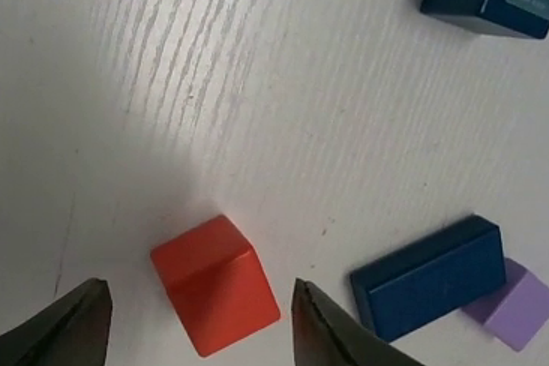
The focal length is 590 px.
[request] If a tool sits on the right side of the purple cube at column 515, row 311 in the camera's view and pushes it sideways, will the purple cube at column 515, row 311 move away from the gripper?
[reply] no
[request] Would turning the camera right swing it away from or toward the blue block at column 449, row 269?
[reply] toward
